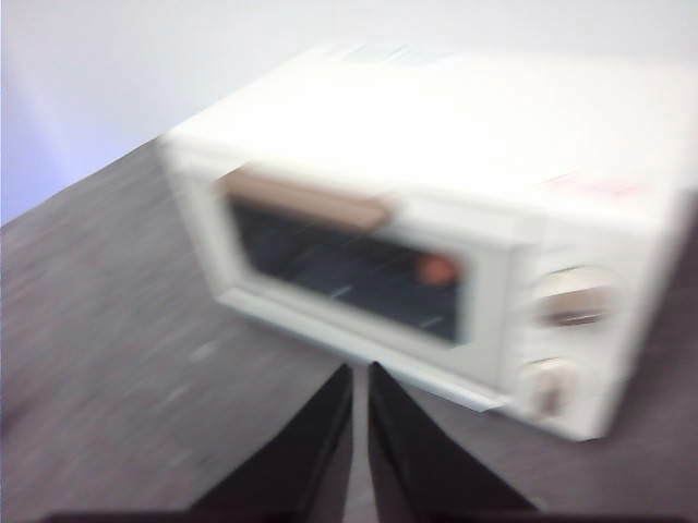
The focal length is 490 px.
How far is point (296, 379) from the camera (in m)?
0.445
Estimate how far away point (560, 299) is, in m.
0.271
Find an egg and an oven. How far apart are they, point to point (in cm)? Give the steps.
Egg: pixel (438, 269), depth ~ 32.4 cm
Oven: pixel (436, 143), depth ~ 32.3 cm
Offset in the image plane ~ 8.3 cm
Depth offset = 32.4 - 32.3 = 0.1 cm
Straight-line distance = sqrt(offset in the image plane**2 + depth offset**2) = sqrt(8.3**2 + 0.1**2) = 8.3 cm
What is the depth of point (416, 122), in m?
0.353
